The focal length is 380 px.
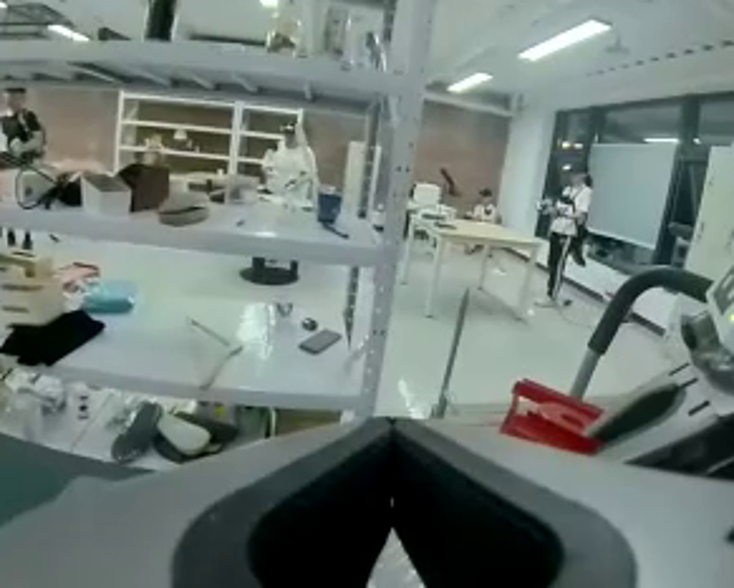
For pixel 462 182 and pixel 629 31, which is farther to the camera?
pixel 462 182

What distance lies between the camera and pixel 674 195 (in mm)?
3299

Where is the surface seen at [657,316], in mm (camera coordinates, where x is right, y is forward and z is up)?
(2925, 3343, -323)

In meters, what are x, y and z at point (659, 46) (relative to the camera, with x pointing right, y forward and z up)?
(2.863, 2.633, 2.297)

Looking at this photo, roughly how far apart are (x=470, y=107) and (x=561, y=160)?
4.656ft

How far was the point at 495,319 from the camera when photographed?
130.58 inches

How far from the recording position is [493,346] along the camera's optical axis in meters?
2.773

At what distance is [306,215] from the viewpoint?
120.3 cm

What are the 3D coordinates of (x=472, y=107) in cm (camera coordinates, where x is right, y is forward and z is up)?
(139.5, 449.1, 242.2)

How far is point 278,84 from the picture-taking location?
1.135 meters

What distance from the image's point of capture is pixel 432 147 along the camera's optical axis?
15.335ft

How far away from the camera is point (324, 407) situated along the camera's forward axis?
3.458ft

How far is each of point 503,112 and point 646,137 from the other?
6.077 feet

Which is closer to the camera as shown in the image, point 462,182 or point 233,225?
point 233,225

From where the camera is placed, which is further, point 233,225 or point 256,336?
point 256,336

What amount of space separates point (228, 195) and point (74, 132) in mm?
6064

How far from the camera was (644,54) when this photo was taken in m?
2.884

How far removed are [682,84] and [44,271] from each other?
4.991m

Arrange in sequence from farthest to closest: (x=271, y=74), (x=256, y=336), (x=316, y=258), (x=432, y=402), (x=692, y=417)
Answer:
1. (x=432, y=402)
2. (x=256, y=336)
3. (x=316, y=258)
4. (x=271, y=74)
5. (x=692, y=417)

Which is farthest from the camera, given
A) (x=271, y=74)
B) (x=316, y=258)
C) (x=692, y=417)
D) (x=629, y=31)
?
(x=629, y=31)

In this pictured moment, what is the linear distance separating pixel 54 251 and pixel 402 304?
3457 mm

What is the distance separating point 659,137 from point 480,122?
2.247 meters

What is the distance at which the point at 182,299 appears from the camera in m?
1.439
